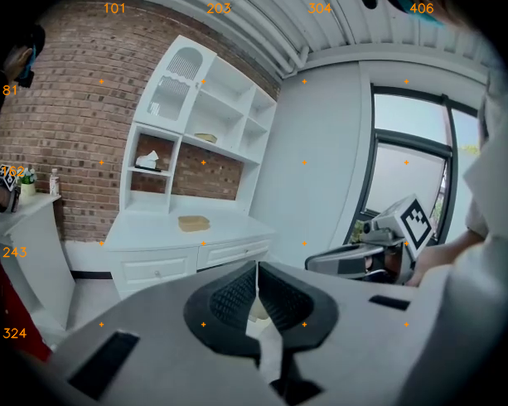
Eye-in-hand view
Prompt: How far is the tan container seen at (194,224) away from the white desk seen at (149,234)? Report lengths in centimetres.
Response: 22.5 centimeters

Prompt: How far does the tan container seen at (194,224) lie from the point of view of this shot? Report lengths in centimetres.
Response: 62.4 centimeters

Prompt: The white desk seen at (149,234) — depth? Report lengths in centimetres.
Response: 46.2 centimeters

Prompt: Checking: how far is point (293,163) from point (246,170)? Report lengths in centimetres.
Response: 51.1 centimeters

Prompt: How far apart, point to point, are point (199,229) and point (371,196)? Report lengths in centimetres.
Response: 145.6 centimeters

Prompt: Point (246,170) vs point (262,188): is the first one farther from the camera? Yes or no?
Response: No

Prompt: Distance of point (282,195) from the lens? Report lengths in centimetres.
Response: 133.1 centimeters

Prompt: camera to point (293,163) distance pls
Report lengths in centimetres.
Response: 126.6 centimeters

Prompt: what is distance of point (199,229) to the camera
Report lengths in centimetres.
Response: 65.4 centimeters

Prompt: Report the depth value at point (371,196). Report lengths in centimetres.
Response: 92.3 centimeters

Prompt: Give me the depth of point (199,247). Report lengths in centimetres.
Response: 54.9 centimeters

